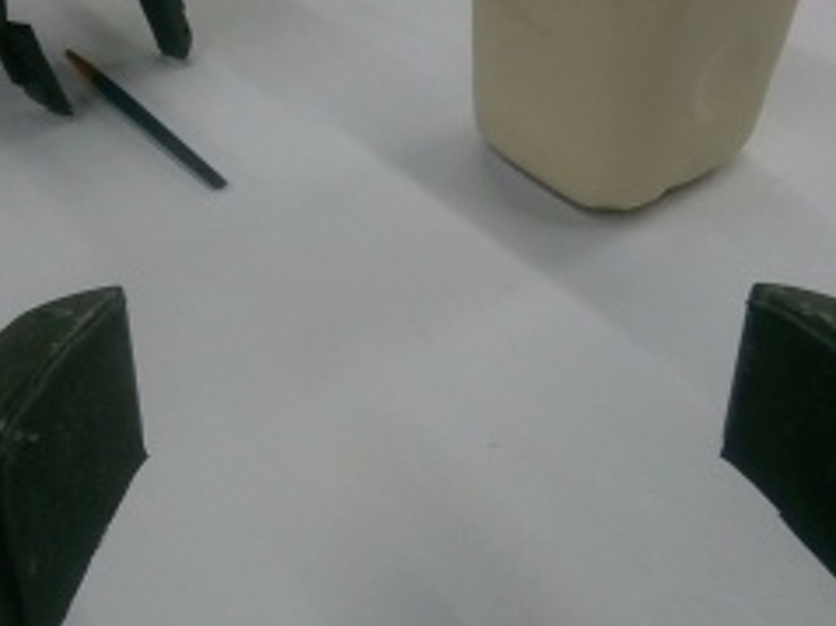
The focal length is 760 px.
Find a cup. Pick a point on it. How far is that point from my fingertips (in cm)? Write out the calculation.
Where the fingertips would meet: pixel (440, 393), depth ≈ 11.2 cm
Cup: pixel (631, 50), depth ≈ 21.3 cm
Ahead = object depth − fingertip depth = 21.3 − 11.2 = 10.1 cm
Right of the fingertips ≈ 6.2 cm
Down from the fingertips ≈ -9.0 cm
Straight-line distance = √(ahead² + right² + down²) = √(10.1² + 6.2² + (-9.0)²) = 14.9 cm
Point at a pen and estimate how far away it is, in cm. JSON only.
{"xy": [155, 120], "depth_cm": 31.9}
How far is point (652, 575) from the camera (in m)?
0.171
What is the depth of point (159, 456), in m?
0.206
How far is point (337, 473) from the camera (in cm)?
19.8
